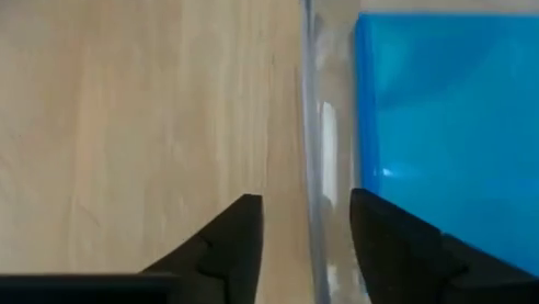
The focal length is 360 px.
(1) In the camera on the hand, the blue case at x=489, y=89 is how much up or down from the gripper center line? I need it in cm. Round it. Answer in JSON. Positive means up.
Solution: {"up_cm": 2}
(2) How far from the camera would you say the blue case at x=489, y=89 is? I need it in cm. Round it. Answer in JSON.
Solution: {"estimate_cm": 17}
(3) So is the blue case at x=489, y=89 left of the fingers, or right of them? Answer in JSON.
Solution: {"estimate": "right"}
